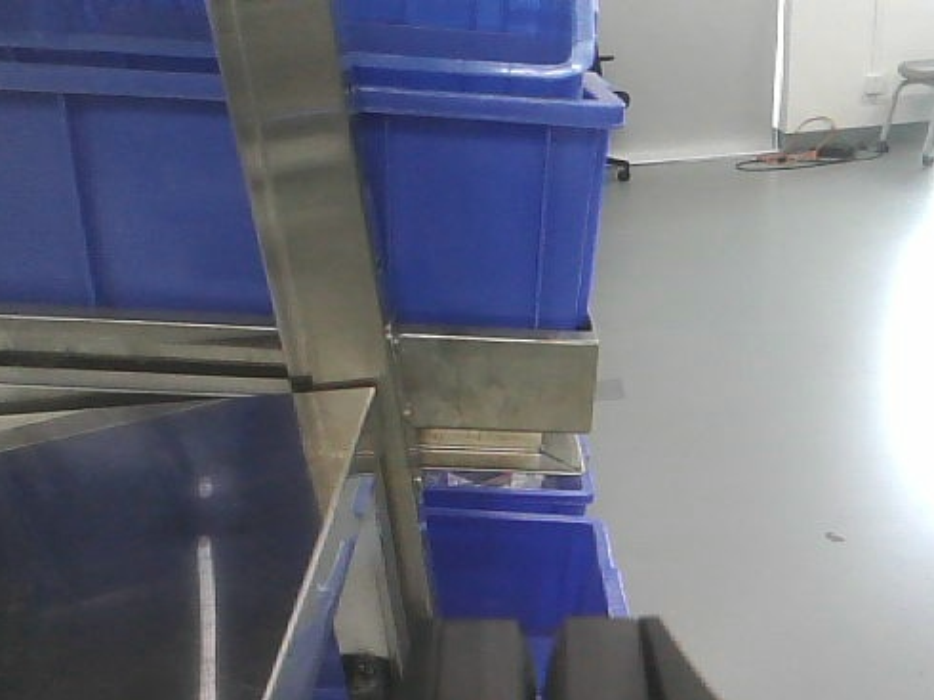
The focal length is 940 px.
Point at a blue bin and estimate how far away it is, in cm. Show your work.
Pixel: (485, 182)
Edges: (487, 95), (498, 326)
Size in pixels = √((498 - 487)² + (326 - 95)²) = 231 px
Actual size ≈ 15.1 cm
Distance from the camera = focal length × actual size / size in pixels = 940 × 15.1 / 231 = 61.4 cm
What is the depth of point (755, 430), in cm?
216.4
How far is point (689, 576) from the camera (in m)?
1.678
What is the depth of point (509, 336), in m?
0.630
